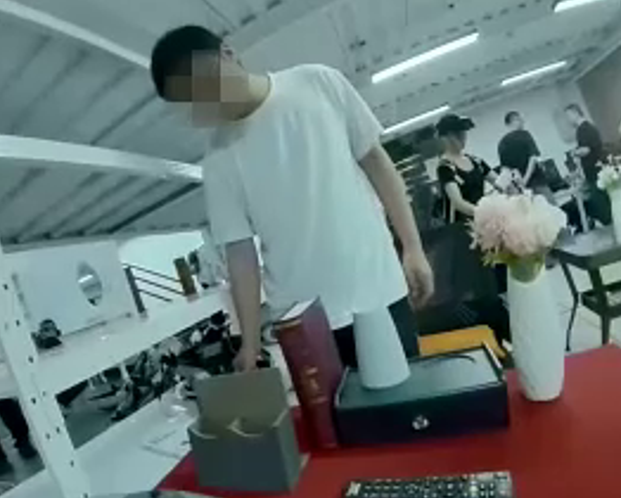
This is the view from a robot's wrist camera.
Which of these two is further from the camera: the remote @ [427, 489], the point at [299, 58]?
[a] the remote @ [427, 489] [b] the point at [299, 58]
b
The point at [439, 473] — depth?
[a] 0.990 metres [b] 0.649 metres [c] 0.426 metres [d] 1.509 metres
c
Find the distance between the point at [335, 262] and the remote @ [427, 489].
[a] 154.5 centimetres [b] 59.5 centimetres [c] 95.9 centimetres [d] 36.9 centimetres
b
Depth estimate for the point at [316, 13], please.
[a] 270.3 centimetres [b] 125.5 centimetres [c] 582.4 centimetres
a
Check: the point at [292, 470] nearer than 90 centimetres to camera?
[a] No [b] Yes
b
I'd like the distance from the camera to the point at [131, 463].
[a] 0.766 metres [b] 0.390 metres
a
